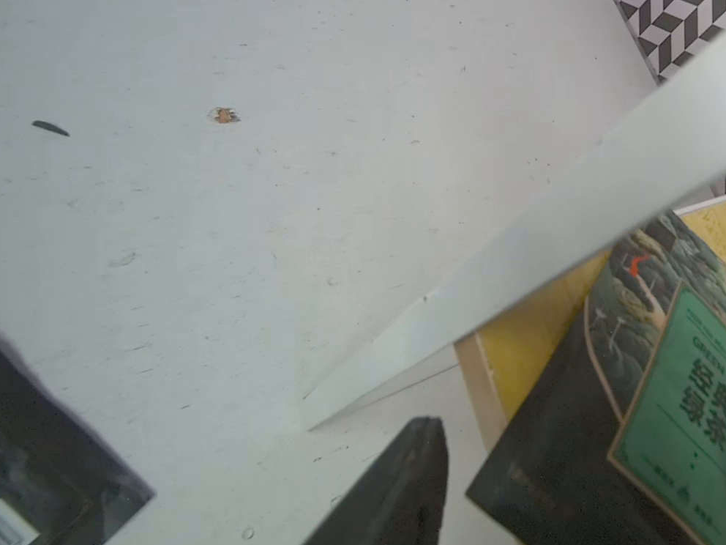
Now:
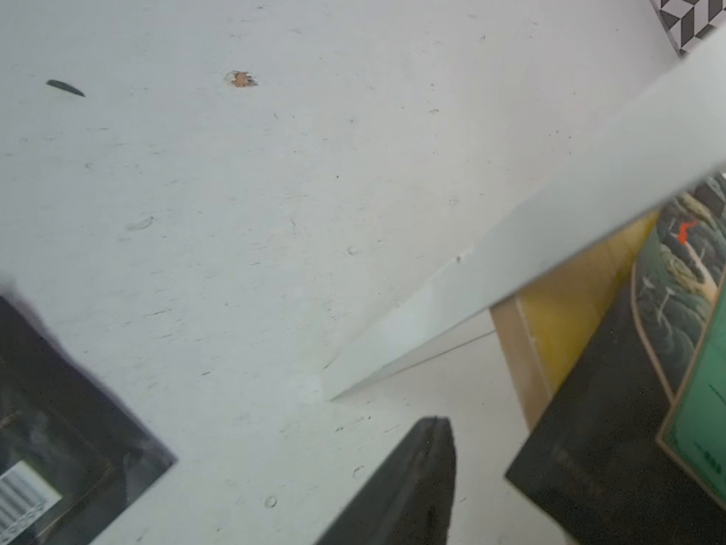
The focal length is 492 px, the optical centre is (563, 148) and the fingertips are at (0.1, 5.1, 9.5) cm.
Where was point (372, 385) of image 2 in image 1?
[350, 415]
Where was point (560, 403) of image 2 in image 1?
[516, 427]
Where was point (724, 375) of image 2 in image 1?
[672, 396]
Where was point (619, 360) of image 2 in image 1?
[572, 385]
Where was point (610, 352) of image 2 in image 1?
[563, 379]
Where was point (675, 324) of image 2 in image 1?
[625, 351]
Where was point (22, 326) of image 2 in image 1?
[3, 364]
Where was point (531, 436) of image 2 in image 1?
[489, 457]
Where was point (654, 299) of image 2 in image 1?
[606, 328]
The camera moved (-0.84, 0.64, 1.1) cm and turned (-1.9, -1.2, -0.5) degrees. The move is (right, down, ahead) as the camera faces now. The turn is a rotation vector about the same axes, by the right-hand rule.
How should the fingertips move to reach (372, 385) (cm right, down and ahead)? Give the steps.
In image 1: (350, 415)
Lens distortion: small
With the camera's turn undone = (350, 415) rotated by (1.9, 1.2, 0.5) degrees = (363, 390)
Disparity in x = 363 - 372 = -9 px, too small to triangulate
Depth by eye ≈ 22.1 cm
Right of the camera ≈ -8.7 cm
Down from the camera ≈ 10.0 cm
Offset = (right, down, depth) - fingertips = (-8.7, 10.0, 22.1) - (0.1, 5.1, 9.5) = (-8.8, 4.9, 12.6) cm
Between the fingers? no
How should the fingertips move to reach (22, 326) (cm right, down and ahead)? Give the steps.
In image 1: (3, 364)
Lens distortion: small
With the camera's turn undone = (3, 364) rotated by (1.9, 1.2, 0.5) degrees = (32, 335)
Disparity in x = 32 - 22 = 10 px
Pixels from centre = 32 - 563 = -531 px
Depth = (focal length × move right - pixels from centre × move ahead) / disparity = (492 × (-0.84) - (-531) × 1.1) / 10 = (-413.28 - (-584.1)) / 10 = 170.82 / 10 = 17.1 cm
Right of the camera ≈ -19.0 cm
Down from the camera ≈ 5.7 cm
Offset = (right, down, depth) - fingertips = (-19.0, 5.7, 17.1) - (0.1, 5.1, 9.5) = (-19.1, 0.6, 7.6) cm
Between the fingers? no
